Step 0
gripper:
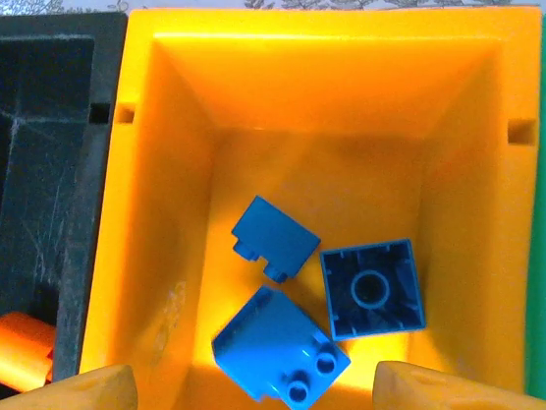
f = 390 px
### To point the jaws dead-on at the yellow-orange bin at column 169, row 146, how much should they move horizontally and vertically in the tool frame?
Left 1.2 inches, up 1.7 inches

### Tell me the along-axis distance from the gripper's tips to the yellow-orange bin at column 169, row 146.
~2.7 inches

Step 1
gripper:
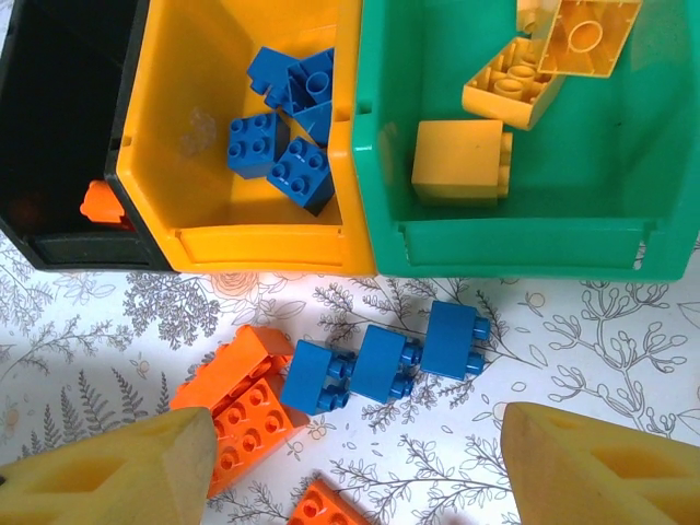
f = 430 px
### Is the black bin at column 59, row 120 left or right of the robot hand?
Left

